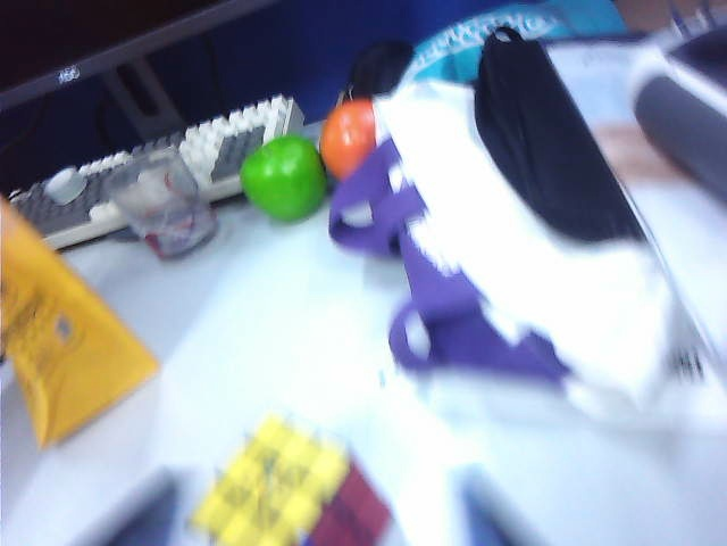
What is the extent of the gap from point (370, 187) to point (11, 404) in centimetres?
35.2

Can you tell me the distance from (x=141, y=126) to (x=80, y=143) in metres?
0.132

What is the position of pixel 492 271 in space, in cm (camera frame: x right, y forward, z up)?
(6.8, 28.6, 0.0)

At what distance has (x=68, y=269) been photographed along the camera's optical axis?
0.347 meters

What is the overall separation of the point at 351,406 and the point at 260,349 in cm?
10.0

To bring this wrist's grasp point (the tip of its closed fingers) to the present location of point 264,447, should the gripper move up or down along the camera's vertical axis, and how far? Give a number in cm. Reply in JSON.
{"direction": "down", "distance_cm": 4.3}

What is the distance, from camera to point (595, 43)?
0.413m

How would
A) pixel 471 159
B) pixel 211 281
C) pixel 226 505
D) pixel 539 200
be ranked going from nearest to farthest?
pixel 226 505 → pixel 539 200 → pixel 471 159 → pixel 211 281

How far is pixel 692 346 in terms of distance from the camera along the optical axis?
264mm

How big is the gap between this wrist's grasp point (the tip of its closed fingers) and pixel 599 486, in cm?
18.4

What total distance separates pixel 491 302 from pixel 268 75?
1.662 feet

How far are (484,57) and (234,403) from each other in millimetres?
334

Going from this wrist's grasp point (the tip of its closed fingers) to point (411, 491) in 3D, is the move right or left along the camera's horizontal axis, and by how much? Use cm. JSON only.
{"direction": "right", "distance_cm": 3.0}

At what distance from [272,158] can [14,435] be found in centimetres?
30.4

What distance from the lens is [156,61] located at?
0.634 meters

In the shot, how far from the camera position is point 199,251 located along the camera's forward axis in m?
0.525

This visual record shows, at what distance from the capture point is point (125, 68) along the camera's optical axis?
2.038 ft

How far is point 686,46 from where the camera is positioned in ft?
0.937

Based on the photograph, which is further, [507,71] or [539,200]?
[507,71]

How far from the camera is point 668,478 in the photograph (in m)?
0.223

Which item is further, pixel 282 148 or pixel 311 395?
pixel 282 148

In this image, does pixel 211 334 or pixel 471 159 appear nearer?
pixel 471 159

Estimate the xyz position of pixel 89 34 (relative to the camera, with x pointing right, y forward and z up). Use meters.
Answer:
(-0.274, 0.506, 0.231)

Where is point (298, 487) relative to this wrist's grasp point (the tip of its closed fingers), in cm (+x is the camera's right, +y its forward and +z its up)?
(-2.1, 11.9, -5.2)

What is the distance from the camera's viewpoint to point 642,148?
31.0cm

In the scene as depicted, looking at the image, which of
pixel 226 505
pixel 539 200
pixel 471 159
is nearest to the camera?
pixel 226 505

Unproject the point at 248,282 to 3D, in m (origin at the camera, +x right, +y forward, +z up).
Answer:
(-0.107, 0.453, -0.010)
